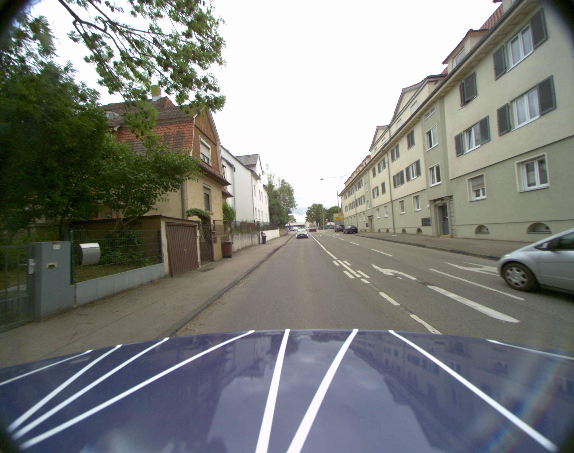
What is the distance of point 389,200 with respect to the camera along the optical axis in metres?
24.0

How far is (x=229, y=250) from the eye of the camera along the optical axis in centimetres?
1133

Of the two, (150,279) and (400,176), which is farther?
(400,176)

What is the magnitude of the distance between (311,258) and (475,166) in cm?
1117

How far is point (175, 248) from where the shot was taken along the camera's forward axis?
7331mm

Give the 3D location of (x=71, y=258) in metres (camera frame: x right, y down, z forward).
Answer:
(-4.34, 0.59, 4.05)

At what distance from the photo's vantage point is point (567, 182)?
7835 millimetres

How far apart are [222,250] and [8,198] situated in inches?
297

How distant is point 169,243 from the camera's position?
7.03m

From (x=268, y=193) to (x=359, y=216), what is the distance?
17.5 meters

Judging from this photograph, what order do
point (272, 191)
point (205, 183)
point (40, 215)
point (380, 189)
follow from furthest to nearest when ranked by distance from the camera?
point (272, 191), point (380, 189), point (205, 183), point (40, 215)

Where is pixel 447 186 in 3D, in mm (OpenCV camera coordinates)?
(11071, -2923, 14019)

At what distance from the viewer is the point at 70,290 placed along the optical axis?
4039 mm

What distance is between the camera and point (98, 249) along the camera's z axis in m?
6.45

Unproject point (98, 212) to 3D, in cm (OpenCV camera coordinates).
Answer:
(-640, -56, 681)

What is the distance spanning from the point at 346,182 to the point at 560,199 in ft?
142

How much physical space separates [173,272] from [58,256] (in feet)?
11.1

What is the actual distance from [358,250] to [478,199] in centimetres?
765

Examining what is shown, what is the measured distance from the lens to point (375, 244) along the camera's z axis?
15832 mm

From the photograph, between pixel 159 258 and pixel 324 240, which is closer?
pixel 159 258

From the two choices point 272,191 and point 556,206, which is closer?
point 556,206

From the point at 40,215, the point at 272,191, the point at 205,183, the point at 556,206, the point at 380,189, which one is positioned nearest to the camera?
the point at 40,215

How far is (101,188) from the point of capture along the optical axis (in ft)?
21.4
